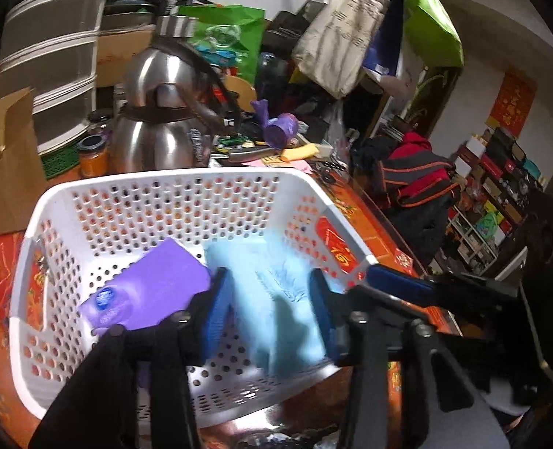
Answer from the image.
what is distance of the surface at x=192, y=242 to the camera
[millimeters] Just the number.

271

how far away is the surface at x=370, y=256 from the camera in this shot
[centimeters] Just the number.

19.7

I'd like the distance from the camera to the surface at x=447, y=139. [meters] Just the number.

2.148

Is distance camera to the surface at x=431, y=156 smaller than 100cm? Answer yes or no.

yes

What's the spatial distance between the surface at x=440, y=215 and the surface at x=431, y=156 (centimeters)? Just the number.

21.9

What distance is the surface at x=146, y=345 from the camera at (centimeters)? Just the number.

6.3

